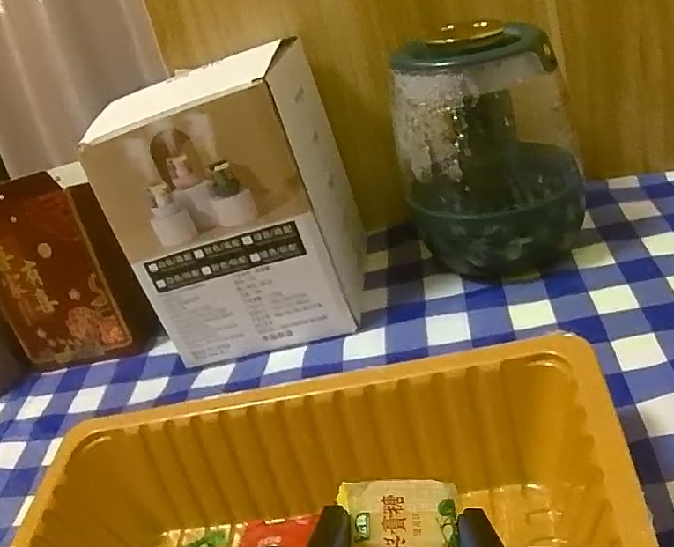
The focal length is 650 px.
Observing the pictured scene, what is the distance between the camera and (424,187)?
42.8cm

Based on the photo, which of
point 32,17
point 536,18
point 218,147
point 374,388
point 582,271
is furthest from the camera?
point 32,17

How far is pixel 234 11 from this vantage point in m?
0.476

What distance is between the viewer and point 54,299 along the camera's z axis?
48.3 cm

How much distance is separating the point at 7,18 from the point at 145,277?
120.6cm

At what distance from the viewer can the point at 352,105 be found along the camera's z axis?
509mm

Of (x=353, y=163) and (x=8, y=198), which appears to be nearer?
(x=8, y=198)

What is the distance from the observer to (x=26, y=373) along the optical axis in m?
0.531

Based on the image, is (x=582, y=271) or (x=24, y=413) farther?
(x=24, y=413)

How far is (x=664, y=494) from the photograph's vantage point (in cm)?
26.1

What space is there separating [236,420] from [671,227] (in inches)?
13.65

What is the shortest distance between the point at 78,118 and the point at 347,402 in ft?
4.302

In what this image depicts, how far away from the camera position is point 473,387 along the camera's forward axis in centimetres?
28.3

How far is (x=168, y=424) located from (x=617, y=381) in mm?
238

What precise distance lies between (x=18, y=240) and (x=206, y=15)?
219 millimetres

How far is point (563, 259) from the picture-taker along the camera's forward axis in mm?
451

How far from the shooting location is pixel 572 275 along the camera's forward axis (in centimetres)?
43.1

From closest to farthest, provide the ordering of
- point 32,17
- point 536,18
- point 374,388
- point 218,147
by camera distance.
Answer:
point 374,388 → point 218,147 → point 536,18 → point 32,17

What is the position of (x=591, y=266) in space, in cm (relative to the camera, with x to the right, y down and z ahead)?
(17.5, -0.8, 43.3)

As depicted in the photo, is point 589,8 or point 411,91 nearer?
point 411,91

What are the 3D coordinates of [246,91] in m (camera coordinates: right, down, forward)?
(-0.053, -0.105, 0.366)

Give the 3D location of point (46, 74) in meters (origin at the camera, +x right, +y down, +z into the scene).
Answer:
(-0.654, -0.461, 1.340)

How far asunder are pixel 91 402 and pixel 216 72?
0.834 ft
